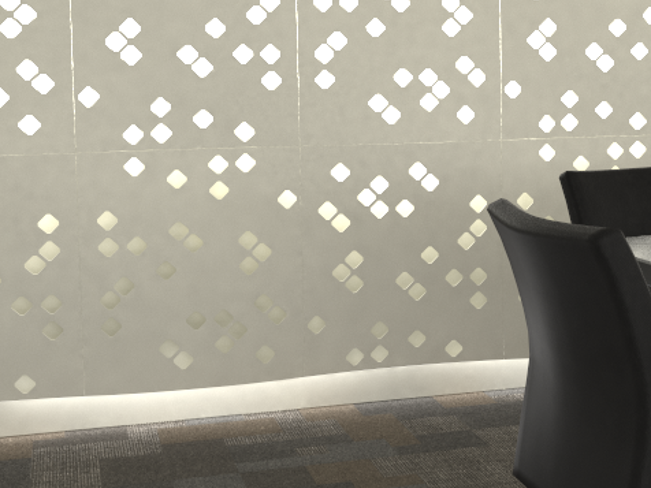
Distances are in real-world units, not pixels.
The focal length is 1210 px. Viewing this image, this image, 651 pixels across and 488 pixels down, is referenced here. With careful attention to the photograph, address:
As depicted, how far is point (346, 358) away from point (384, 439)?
0.40 metres

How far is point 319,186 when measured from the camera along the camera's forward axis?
3.39 meters

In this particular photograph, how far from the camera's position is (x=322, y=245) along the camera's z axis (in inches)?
135

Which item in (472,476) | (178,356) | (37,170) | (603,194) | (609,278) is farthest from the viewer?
(178,356)

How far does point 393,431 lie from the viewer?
3275mm

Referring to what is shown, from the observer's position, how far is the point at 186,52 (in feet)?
10.9

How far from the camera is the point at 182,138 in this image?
332 cm

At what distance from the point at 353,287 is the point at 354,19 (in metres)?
0.77

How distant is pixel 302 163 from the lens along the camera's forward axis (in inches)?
133

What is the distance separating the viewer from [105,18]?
3.22 m

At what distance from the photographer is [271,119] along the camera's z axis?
11.0ft

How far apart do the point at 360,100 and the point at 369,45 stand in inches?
6.1

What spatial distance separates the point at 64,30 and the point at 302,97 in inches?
25.6

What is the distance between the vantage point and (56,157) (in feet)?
10.6

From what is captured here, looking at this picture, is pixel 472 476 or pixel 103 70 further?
pixel 103 70

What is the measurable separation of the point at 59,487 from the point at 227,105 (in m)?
1.08

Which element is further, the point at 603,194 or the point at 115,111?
the point at 115,111

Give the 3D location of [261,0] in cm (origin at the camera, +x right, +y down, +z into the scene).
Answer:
(-18, -68, 336)

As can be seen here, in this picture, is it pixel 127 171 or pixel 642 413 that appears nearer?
pixel 642 413

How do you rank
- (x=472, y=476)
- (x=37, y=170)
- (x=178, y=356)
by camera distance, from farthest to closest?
(x=178, y=356) > (x=37, y=170) > (x=472, y=476)

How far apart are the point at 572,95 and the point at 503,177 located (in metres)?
0.34

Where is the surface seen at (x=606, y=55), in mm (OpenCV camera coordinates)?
(851, -571, 3595)

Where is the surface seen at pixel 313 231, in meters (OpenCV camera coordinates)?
(-0.03, -0.04, 3.41)
